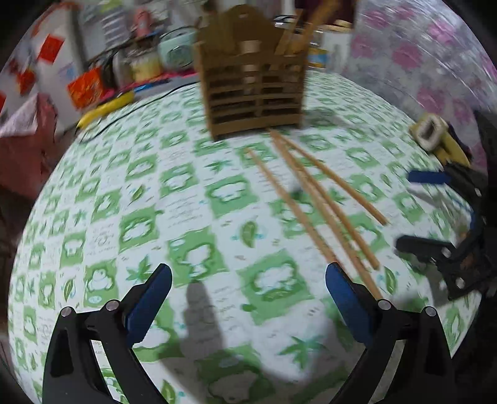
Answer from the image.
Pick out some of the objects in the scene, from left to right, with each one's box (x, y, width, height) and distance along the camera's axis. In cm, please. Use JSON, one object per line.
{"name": "brown wooden utensil holder", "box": [194, 21, 114, 120], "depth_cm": 20.4}
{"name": "wooden chopstick", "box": [270, 129, 111, 141], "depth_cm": 13.4}
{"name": "wooden chopstick", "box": [271, 131, 111, 169], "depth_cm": 19.4}
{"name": "wooden chopstick", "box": [281, 136, 107, 89], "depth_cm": 19.7}

